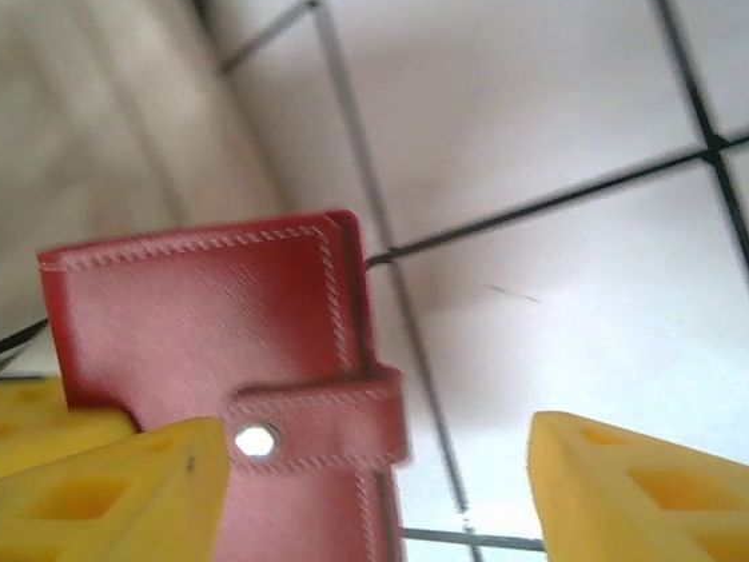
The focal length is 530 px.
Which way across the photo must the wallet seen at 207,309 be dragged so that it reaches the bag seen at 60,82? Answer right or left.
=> left
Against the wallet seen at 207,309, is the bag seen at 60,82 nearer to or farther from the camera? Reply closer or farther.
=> farther
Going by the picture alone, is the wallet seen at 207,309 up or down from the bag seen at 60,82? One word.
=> down
